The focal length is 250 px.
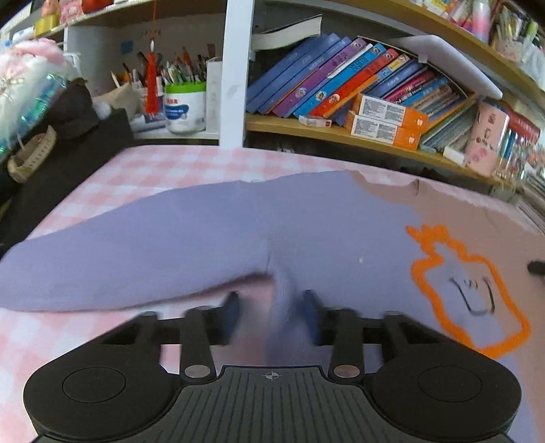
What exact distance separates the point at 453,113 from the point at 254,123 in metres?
0.45

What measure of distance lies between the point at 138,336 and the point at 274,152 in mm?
376

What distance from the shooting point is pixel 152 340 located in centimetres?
7.5

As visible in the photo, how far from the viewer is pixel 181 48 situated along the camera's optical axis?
0.47 m

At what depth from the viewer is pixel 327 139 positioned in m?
0.43

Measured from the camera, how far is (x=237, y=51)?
31.3 centimetres

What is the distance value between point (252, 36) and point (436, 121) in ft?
1.33

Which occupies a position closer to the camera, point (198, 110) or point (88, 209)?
point (88, 209)

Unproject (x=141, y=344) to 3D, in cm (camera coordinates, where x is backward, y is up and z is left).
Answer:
(-7.1, -3.6, 4.4)

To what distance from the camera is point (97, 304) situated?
0.14m

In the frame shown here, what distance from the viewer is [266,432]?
4.1 cm

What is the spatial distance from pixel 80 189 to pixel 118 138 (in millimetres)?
150

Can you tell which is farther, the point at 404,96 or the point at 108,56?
the point at 108,56

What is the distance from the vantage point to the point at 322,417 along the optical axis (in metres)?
0.04

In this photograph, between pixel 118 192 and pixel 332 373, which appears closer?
pixel 332 373

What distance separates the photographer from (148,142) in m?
0.46

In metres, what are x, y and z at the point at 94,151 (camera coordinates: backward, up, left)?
(-0.311, 0.132, 0.281)

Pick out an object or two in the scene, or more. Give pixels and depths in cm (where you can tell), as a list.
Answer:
- pink checked tablecloth (164,164): 34.2 cm
- pen jar (186,106): 41.9 cm
- dark box (68,136): 27.4 cm
- knitted sweater (204,232)
